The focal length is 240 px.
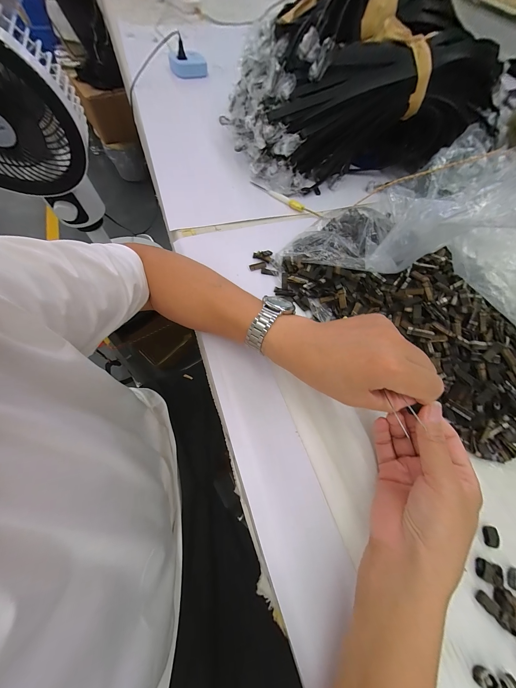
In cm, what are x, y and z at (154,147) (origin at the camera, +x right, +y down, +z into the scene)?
(-40.0, -76.0, 93.7)

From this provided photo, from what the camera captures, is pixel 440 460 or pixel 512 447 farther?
pixel 512 447

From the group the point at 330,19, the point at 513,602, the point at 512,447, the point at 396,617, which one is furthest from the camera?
the point at 330,19

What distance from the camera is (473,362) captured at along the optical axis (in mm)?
306

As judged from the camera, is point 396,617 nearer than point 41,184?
Yes

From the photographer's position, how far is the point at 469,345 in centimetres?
30.2

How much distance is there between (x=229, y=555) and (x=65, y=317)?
529 mm

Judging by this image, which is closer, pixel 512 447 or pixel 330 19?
pixel 512 447

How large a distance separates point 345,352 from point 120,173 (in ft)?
6.689

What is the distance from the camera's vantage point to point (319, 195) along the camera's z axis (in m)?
0.512

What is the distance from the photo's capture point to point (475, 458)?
28.6cm

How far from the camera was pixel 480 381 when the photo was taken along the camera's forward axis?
300 millimetres

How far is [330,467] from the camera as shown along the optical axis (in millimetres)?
273

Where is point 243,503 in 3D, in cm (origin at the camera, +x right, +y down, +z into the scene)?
(-1.9, 20.6, 31.3)

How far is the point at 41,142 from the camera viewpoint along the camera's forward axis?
40.7 cm

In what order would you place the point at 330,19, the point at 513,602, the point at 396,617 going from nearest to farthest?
the point at 396,617 → the point at 513,602 → the point at 330,19

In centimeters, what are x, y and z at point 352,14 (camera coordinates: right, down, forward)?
(16.9, -58.8, 43.2)

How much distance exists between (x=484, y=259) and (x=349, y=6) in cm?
51.7

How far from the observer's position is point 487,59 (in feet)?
1.333

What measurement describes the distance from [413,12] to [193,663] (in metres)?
1.175

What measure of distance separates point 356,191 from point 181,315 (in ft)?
1.595

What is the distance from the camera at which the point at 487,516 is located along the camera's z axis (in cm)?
26.4

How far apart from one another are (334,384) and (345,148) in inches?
20.03
